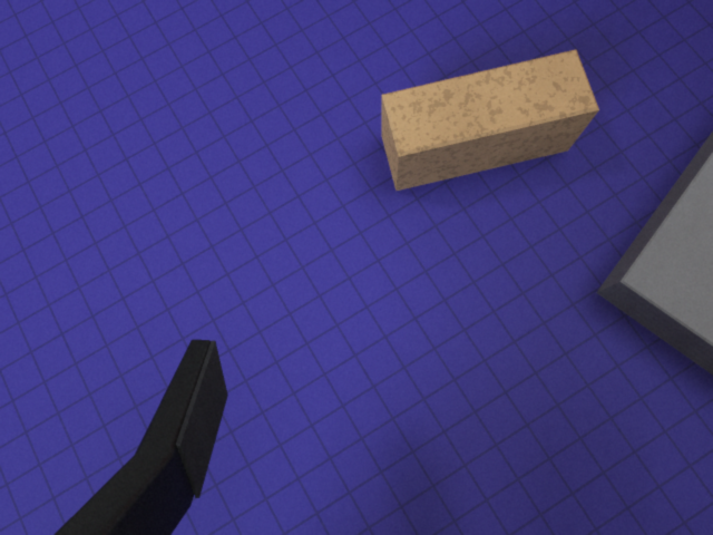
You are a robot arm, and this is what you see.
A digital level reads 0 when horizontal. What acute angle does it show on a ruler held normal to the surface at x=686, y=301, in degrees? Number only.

90

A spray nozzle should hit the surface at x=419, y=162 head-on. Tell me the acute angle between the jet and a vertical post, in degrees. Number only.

90

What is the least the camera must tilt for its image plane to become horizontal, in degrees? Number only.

14

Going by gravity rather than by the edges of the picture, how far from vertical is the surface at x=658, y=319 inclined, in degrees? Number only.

0

